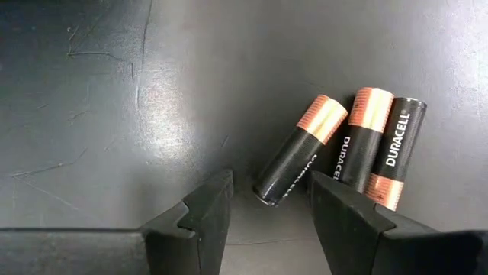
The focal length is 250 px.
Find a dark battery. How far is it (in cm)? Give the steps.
Location: (322, 118)
Endpoints: (263, 202), (335, 101)
Apparent size = sqrt((335 - 263)^2 + (202 - 101)^2) = 124 px
Actual size ≈ 5.1 cm
Distance from the camera = focal length * actual size / apparent size = 250 * 5.1 / 124 = 10.3 cm
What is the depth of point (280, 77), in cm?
10.9
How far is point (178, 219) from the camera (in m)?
0.06
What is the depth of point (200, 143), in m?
0.11
